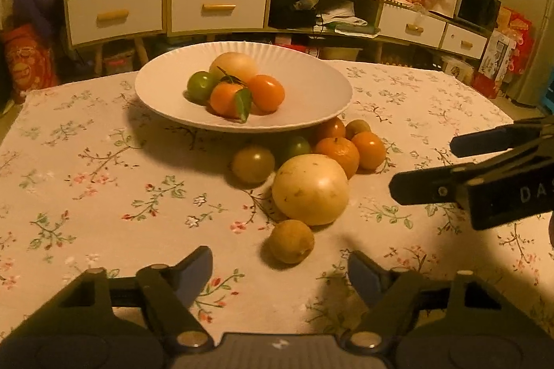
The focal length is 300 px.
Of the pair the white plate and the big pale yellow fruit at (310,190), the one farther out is the white plate.
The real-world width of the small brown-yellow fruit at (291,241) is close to 25 mm.
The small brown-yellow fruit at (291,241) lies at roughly 160 mm from the camera.
